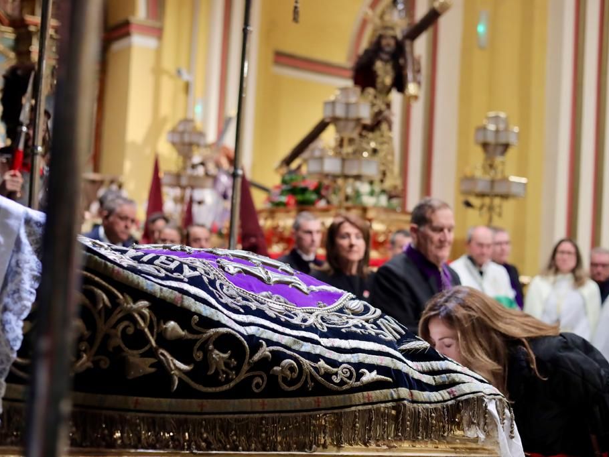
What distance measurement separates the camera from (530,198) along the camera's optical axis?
9.80 metres

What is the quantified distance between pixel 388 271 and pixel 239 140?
1166 millimetres

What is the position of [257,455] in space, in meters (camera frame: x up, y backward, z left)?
(-0.46, -1.90, 0.09)

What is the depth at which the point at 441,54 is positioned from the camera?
10460mm

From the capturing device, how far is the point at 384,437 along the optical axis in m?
2.03

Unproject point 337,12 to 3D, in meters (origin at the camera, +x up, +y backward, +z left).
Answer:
(3.92, -17.18, -0.60)

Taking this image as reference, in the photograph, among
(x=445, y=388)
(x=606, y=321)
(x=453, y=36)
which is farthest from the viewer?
(x=453, y=36)

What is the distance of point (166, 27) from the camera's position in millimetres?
13074

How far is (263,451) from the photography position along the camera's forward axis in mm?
1906

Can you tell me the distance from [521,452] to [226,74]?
11499mm

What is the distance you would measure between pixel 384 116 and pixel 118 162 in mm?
5182

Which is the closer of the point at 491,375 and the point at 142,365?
the point at 142,365

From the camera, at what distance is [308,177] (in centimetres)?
784

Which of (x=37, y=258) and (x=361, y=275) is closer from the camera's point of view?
(x=37, y=258)

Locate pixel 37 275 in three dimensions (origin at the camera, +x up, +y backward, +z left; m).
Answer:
(-0.09, -1.76, 0.49)

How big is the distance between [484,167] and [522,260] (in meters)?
1.79

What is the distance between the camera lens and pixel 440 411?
2.06m

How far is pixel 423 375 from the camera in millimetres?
2102

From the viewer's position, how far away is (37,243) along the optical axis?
1777mm

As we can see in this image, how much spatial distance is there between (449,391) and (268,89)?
14507 millimetres

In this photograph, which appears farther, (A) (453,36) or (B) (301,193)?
(A) (453,36)

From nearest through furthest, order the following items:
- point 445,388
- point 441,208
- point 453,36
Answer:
1. point 445,388
2. point 441,208
3. point 453,36

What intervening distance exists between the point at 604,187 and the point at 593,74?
3.89ft
